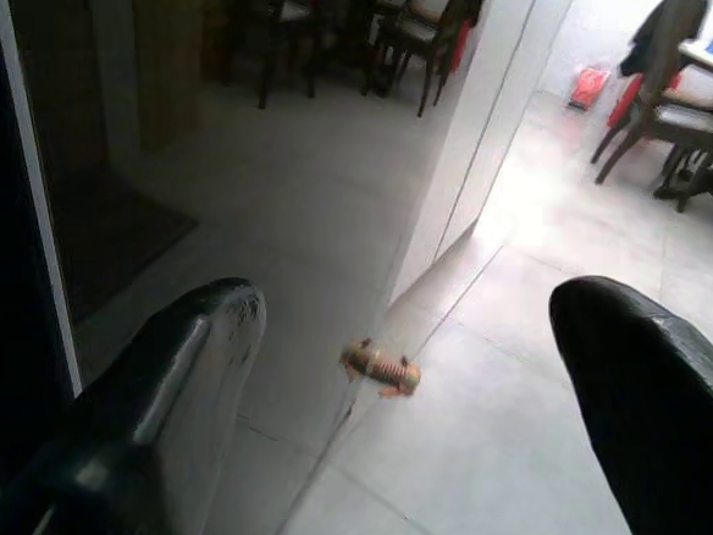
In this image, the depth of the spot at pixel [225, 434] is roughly 84 millimeters.
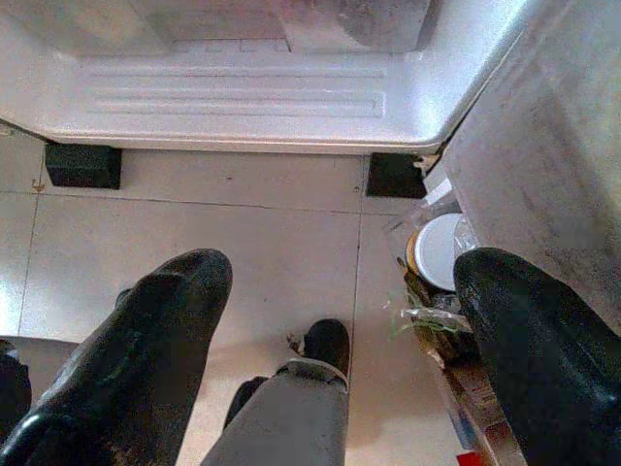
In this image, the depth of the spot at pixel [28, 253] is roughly 674 millimeters.
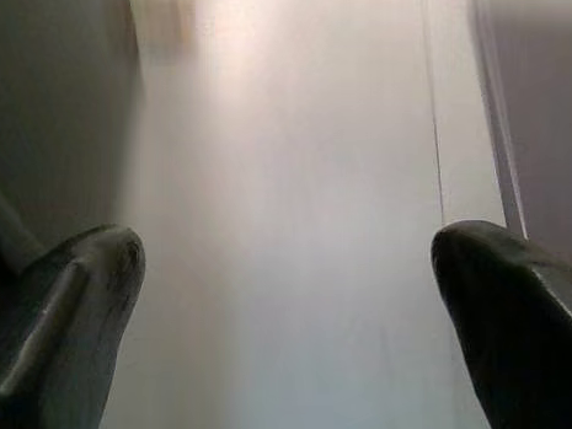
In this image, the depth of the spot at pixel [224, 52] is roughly 892 millimeters.
